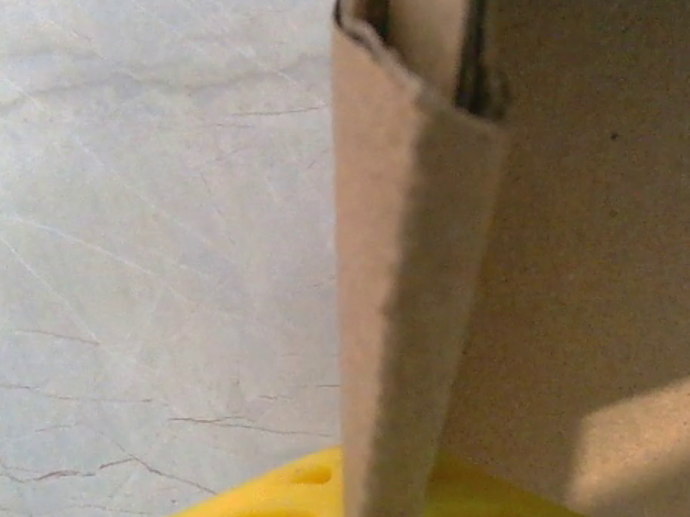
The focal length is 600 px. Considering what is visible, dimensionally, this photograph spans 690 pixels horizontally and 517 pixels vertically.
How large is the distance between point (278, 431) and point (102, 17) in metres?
0.144

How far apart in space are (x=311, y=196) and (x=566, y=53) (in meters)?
0.088

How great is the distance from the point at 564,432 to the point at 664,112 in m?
0.090

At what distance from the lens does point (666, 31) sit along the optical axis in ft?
0.460

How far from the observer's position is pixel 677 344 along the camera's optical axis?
6.53 inches

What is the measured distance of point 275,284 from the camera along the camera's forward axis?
0.189 m

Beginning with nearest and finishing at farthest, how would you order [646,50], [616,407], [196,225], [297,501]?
1. [297,501]
2. [646,50]
3. [616,407]
4. [196,225]

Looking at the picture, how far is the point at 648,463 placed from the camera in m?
0.173

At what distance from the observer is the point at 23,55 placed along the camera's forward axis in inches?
7.55

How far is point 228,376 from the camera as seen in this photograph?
18.5 cm

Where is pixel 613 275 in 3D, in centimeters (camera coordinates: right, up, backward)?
(7.2, -0.4, -15.6)

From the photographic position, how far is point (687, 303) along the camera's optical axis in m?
0.163

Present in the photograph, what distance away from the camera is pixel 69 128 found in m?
0.190

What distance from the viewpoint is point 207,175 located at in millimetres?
191

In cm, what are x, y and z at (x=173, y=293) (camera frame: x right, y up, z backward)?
(-5.3, -1.1, -18.7)

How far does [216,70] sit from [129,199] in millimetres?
50

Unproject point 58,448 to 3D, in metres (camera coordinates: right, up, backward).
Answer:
(-0.086, -0.057, -0.180)

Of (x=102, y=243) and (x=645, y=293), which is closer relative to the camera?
(x=645, y=293)

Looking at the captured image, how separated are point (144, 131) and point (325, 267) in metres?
0.072

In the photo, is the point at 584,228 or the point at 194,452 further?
the point at 194,452

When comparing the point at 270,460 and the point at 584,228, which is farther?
the point at 270,460

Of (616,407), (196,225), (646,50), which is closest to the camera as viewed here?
(646,50)

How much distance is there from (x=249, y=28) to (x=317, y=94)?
3.2 centimetres
